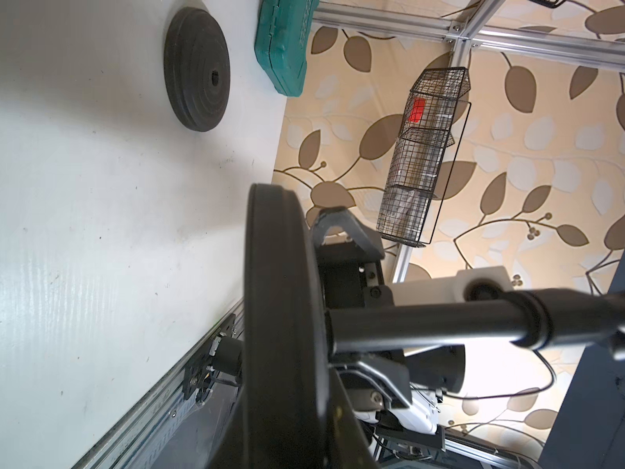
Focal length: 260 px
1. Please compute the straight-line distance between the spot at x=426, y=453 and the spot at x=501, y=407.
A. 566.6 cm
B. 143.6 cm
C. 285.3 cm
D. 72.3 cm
D
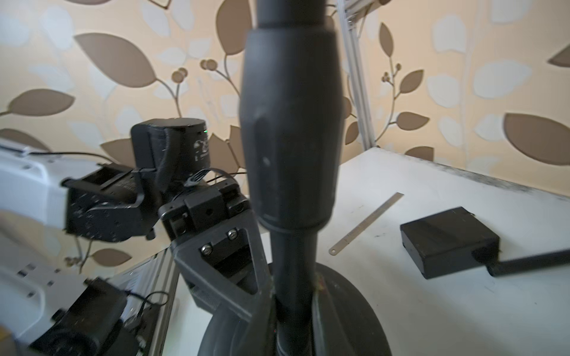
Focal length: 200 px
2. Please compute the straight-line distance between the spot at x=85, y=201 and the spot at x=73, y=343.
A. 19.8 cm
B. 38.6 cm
A
